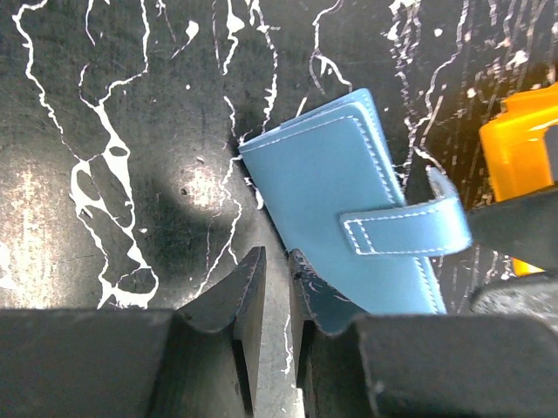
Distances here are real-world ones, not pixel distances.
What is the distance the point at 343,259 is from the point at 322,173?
4.3cm

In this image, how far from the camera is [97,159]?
0.487ft

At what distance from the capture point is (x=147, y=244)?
0.162m

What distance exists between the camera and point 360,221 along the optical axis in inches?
5.42

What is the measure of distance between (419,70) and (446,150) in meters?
0.056

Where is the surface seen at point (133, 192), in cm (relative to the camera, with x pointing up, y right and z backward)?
(0.9, -6.7, -15.6)

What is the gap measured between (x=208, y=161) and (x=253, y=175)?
23 mm

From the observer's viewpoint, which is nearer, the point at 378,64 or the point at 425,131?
the point at 378,64

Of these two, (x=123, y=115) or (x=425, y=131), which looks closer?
(x=123, y=115)

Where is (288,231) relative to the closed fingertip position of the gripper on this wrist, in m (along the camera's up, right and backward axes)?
(0.010, 0.006, -0.025)

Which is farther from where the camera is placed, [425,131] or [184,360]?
[425,131]

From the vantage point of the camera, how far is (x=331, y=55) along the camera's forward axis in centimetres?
18.7

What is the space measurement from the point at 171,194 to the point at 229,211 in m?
0.030

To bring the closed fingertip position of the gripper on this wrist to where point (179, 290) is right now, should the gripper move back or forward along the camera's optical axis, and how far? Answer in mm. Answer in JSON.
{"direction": "forward", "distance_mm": 21}

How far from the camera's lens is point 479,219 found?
0.204 metres

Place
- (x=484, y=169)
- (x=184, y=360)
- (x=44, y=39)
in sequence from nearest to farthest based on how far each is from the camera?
(x=184, y=360) → (x=44, y=39) → (x=484, y=169)

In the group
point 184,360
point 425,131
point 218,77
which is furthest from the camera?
point 425,131

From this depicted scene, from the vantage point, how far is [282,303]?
0.196 m

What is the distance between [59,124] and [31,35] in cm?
3.5

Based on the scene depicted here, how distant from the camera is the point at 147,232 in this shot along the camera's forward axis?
0.161 metres

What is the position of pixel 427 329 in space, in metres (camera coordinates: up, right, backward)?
(-0.012, 0.015, -0.034)

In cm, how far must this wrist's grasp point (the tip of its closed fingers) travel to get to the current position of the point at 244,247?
3.7

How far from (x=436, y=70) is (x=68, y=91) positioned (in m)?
0.209

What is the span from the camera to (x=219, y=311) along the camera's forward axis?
7.9 centimetres

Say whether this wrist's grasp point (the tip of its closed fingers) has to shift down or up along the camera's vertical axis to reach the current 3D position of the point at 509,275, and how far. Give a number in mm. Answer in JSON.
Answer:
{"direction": "down", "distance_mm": 33}

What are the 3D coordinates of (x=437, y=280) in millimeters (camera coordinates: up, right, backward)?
(-50, 114, -245)

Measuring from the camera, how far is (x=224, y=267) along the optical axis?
179 millimetres
